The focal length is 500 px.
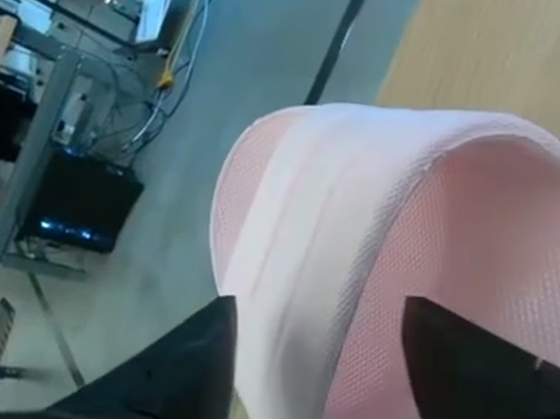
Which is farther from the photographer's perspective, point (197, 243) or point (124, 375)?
point (197, 243)

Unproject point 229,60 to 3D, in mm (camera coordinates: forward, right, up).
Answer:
(2553, -257, 758)

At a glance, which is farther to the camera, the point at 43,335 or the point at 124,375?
the point at 43,335

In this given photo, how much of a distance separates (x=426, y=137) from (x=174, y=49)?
3.20 meters

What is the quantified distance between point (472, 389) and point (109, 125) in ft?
10.82

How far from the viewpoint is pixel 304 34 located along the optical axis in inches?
84.66

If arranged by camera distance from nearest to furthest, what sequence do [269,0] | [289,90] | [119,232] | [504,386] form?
[504,386] → [289,90] → [269,0] → [119,232]

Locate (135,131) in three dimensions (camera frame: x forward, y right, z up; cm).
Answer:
(305.4, -89.1, 47.5)

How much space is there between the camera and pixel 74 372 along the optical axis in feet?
9.11

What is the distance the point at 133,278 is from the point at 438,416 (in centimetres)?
267.6

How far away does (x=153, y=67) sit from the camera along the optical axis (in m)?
3.17

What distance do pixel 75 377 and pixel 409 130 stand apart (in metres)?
3.05

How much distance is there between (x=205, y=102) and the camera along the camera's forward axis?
8.578 feet

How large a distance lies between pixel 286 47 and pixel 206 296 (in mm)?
1142

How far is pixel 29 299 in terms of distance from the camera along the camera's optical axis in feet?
11.87

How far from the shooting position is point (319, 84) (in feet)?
6.48

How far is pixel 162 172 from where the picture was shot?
9.000 ft

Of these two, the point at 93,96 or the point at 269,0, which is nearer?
the point at 269,0

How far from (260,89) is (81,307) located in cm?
175.5

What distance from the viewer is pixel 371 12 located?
1867 mm

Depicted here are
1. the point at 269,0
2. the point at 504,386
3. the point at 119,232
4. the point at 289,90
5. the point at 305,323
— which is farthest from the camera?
the point at 119,232

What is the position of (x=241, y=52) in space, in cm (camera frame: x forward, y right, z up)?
(248.7, -19.0, 77.6)

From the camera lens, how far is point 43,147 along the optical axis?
105.61 inches
